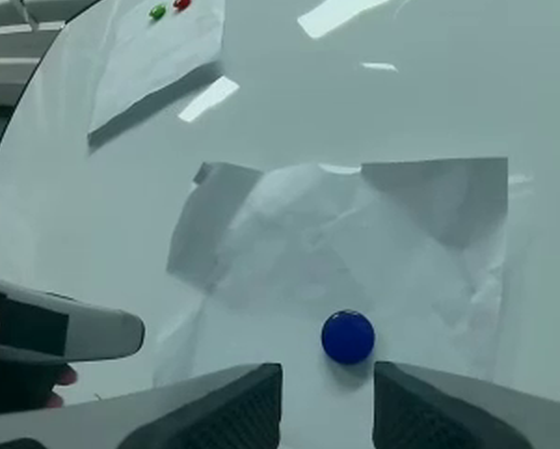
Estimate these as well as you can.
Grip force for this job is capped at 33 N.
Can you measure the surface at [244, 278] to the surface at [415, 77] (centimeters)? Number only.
18.3
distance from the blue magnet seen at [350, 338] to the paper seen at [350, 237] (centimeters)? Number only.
5.7
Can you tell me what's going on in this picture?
Open gripper jaws face a round blue object on a crumpled sheet of paper against a glossy white surface, with another sheet and small green and red objects near the top.
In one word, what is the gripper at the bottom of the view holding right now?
Nothing
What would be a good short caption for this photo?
Gripper approaching a blue disc on paper
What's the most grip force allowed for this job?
The grip force is capped at 33 N.
